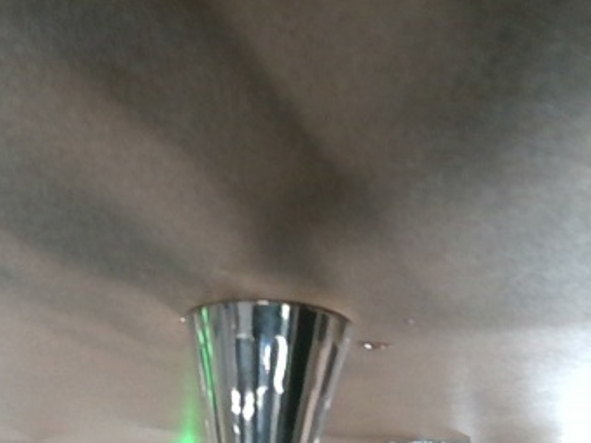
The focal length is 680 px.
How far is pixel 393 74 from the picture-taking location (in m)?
0.071

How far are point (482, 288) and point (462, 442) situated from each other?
0.398 metres

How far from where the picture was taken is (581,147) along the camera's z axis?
8.4cm

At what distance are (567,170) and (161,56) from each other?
54 mm

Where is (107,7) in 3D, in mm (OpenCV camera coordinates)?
(-18, -20, 64)

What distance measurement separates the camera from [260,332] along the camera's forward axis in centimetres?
14.6

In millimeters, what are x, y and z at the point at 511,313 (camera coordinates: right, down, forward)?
(49, 21, 155)

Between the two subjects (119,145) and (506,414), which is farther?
(506,414)

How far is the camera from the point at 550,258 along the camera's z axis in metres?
0.121

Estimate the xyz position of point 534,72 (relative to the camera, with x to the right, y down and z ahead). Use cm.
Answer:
(2.4, -1.5, 7.1)

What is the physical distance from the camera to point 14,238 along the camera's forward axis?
0.120m

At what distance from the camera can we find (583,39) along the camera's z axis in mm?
66

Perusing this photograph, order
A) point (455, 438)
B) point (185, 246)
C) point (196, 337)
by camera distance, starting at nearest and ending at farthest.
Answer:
point (185, 246)
point (196, 337)
point (455, 438)

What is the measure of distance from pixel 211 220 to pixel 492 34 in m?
0.056

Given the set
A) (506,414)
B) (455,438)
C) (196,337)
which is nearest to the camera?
(196,337)

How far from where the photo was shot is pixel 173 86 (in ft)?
0.247

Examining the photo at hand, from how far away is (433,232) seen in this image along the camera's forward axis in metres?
0.111

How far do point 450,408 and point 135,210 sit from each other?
0.825 ft

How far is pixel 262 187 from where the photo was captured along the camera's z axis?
0.097 metres

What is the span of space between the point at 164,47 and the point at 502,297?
0.099m

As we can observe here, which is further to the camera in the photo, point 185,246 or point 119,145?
point 185,246

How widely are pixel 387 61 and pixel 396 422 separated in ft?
1.152

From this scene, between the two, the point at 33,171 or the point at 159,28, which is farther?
the point at 33,171
